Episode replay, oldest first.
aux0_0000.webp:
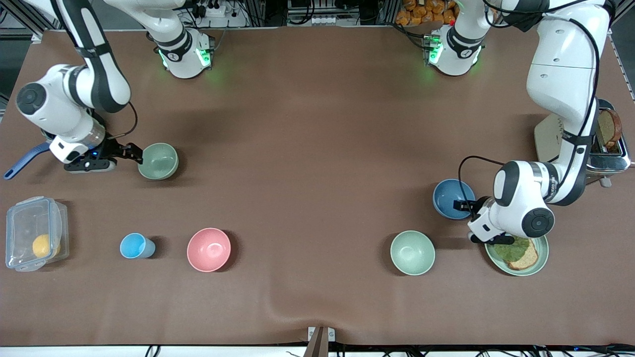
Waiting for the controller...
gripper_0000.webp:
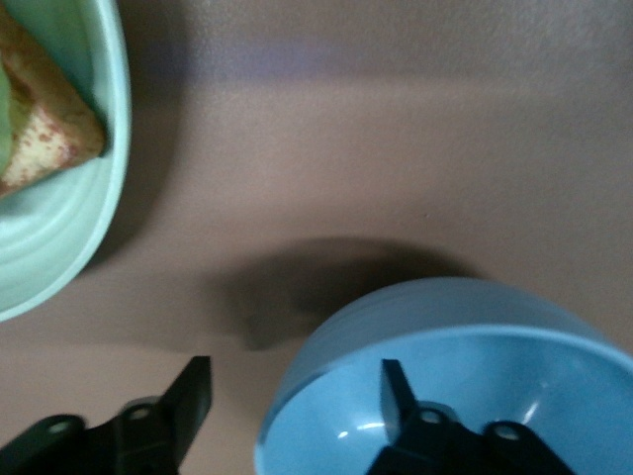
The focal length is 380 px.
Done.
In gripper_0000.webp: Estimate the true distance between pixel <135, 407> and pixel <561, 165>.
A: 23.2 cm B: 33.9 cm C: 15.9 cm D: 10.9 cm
C
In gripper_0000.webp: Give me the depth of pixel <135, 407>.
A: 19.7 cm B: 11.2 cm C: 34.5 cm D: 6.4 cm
B
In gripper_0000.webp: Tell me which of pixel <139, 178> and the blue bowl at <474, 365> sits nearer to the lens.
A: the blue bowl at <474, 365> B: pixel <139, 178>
B
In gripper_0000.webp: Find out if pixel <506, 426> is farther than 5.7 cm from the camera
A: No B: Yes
B
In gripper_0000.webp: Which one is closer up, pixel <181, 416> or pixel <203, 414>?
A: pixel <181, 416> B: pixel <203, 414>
A
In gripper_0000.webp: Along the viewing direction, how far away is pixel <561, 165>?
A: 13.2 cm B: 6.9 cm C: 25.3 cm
A
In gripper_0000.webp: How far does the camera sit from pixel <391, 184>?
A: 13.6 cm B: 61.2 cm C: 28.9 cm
A
